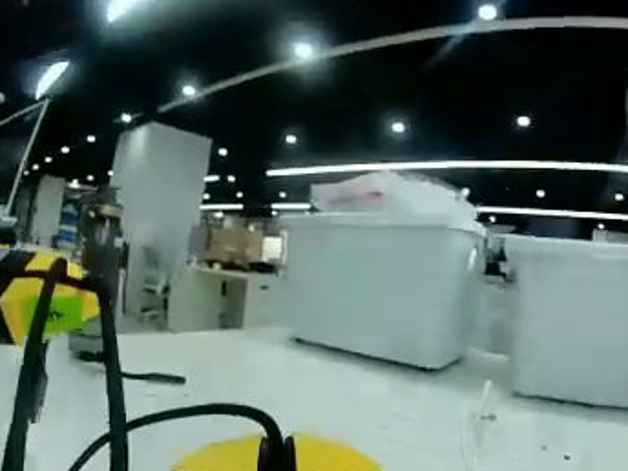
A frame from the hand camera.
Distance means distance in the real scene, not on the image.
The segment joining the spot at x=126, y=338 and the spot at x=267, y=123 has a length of 484 cm.
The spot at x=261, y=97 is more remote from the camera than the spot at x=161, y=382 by 406 cm.
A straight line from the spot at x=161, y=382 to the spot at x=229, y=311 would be 360 cm long.
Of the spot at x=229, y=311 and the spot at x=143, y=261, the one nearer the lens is the spot at x=229, y=311.
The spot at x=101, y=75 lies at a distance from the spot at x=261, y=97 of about 204 cm.
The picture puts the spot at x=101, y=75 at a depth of 390 cm.
